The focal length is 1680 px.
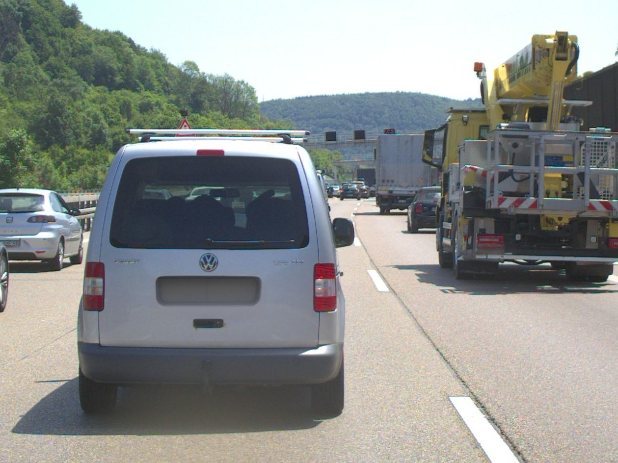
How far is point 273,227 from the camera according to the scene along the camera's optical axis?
10357mm

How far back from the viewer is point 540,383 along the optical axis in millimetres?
13108

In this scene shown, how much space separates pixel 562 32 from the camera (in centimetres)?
2405

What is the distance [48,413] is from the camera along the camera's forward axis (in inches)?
446

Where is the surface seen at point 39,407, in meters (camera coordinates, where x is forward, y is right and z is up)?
(11.75, -1.88, -1.22)

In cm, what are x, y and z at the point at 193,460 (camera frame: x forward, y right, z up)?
(945, -65, -127)

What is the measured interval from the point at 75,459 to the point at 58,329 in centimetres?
832

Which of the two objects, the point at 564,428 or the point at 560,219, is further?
the point at 560,219

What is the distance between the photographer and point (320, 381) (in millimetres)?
10156

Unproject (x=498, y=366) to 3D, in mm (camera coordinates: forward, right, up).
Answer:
(14196, 1597, -1127)

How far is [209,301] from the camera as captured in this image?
10.1 meters

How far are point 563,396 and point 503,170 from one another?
12951 millimetres

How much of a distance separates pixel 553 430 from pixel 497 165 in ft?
52.5

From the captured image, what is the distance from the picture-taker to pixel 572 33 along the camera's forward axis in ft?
79.3

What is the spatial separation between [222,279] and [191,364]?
54 cm

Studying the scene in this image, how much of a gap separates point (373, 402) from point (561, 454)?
2.38 metres

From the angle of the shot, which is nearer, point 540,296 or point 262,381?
point 262,381

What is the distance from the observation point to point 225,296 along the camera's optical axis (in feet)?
33.6

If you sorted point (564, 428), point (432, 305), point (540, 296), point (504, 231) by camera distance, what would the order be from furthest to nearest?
point (504, 231), point (540, 296), point (432, 305), point (564, 428)

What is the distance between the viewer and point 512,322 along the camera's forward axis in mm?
18791

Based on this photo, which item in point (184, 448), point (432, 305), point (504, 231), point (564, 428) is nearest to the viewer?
point (184, 448)

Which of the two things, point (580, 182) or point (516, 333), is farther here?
point (580, 182)

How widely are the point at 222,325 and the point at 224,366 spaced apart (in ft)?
0.81
